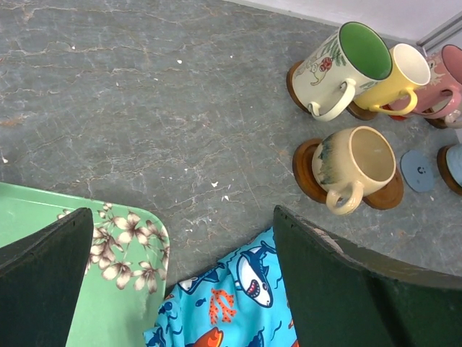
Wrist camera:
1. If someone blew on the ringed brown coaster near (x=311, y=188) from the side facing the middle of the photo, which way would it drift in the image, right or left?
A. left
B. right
B
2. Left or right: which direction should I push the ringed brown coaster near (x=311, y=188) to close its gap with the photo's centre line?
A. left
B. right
A
